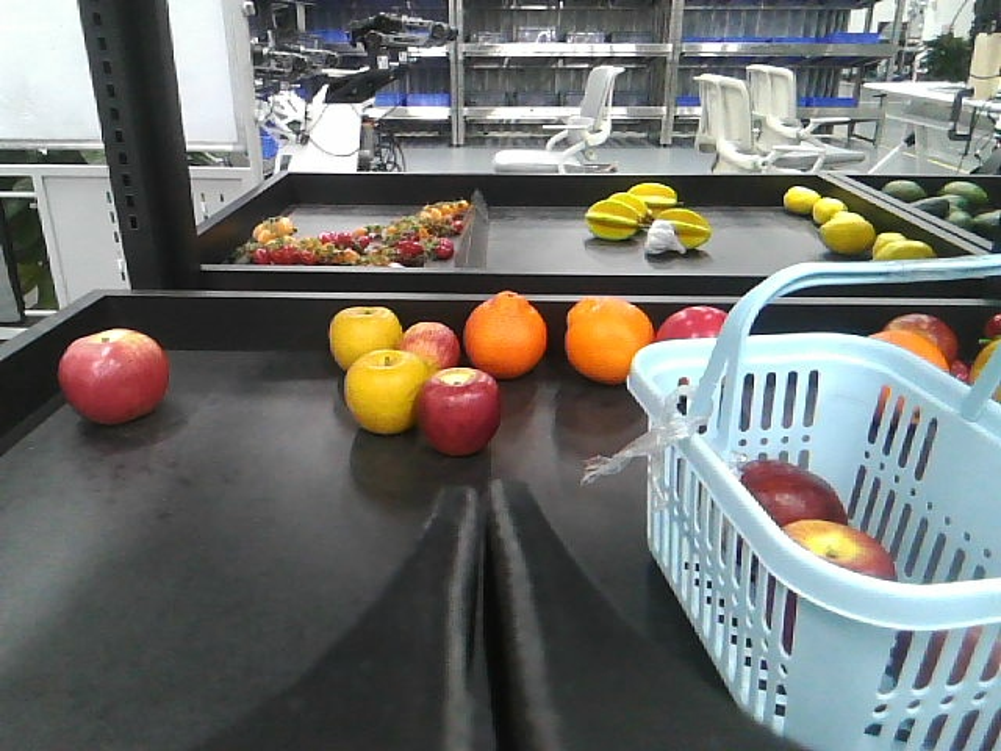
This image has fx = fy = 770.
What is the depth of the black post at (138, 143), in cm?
83.9
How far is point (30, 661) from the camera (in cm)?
45.6
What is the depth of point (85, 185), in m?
1.563
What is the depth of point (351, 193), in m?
1.659
